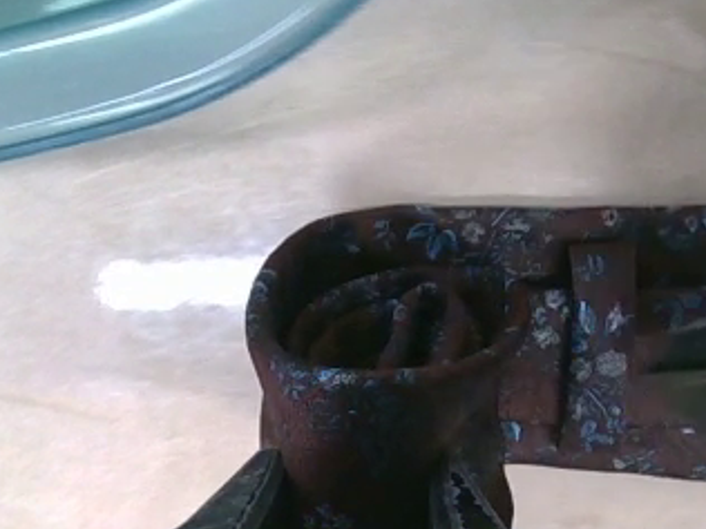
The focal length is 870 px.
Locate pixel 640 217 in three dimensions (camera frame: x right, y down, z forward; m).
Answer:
(0.062, -0.010, 0.185)

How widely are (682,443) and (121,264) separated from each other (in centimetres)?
13.2

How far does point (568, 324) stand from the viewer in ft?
0.61

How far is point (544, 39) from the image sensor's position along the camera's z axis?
18.2 centimetres

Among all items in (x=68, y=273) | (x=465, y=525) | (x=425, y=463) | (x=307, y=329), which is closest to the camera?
(x=465, y=525)

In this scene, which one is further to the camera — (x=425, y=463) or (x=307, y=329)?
(x=307, y=329)

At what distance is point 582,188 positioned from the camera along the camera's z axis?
0.19 meters

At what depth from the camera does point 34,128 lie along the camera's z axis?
0.12 metres

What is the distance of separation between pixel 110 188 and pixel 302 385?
96mm

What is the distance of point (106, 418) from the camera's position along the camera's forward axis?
0.716 ft

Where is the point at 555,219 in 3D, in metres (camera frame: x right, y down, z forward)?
(0.043, -0.009, 0.186)

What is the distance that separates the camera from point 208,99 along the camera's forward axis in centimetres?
11.3

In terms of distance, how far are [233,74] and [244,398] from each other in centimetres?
11.7

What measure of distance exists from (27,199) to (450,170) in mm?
96

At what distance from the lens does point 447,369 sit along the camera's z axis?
0.421ft

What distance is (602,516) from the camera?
8.36 inches

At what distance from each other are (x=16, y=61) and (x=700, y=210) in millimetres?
135

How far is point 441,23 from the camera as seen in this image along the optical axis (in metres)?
0.18

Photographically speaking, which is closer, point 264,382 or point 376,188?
point 264,382

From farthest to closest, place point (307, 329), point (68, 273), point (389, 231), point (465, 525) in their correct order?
point (68, 273) → point (389, 231) → point (307, 329) → point (465, 525)

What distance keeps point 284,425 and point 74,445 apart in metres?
0.11

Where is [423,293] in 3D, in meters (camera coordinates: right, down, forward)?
(0.014, 0.006, 0.167)

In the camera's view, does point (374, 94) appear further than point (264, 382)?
Yes
